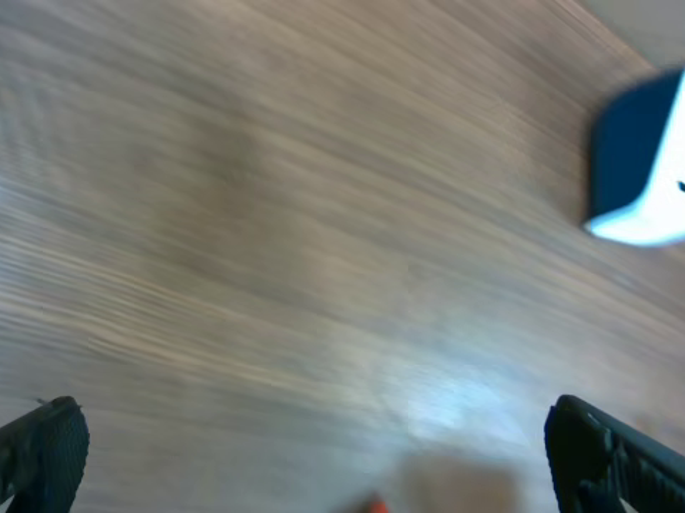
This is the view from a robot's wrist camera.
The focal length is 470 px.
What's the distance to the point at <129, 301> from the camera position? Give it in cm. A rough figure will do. Around 22 cm.
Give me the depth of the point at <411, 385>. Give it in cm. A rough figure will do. Around 29 cm.
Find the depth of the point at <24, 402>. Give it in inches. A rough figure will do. Around 7 in.
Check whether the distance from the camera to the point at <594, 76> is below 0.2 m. No.
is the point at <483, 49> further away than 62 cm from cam No.
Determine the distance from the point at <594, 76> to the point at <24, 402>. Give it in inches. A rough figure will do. Around 19 in.
